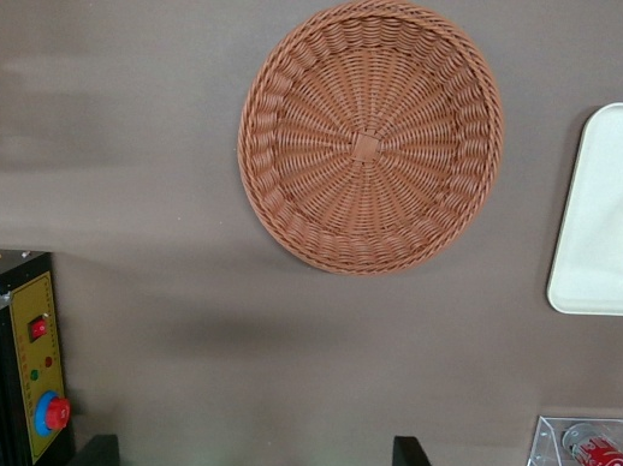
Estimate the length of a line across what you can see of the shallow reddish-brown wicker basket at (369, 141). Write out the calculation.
True span ≈ 29.0 cm
Edge pixels: (239, 136), (502, 136)
Span in pixels = 502 - 239 = 263 px
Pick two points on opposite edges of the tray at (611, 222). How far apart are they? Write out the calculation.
True span ≈ 27.4 cm
Edge pixels: (611, 105), (611, 315)
Span in pixels = 315 - 105 = 210 px
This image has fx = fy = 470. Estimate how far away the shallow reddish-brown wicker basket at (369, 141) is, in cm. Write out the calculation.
Distance from the camera = focal length · true span / span in pixels = 470 · 29.0 / 263 = 51.8 cm
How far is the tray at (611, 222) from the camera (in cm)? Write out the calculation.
Distance from the camera = focal length · true span / span in pixels = 470 · 27.4 / 210 = 61.3 cm
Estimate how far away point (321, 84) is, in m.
0.54
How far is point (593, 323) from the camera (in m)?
0.65
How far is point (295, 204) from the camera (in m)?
0.58
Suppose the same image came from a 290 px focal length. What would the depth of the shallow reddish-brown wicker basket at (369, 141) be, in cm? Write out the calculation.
Distance from the camera = focal length · true span / span in pixels = 290 · 29.0 / 263 = 32.0 cm
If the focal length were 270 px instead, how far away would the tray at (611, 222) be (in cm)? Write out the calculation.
Distance from the camera = focal length · true span / span in pixels = 270 · 27.4 / 210 = 35.2 cm
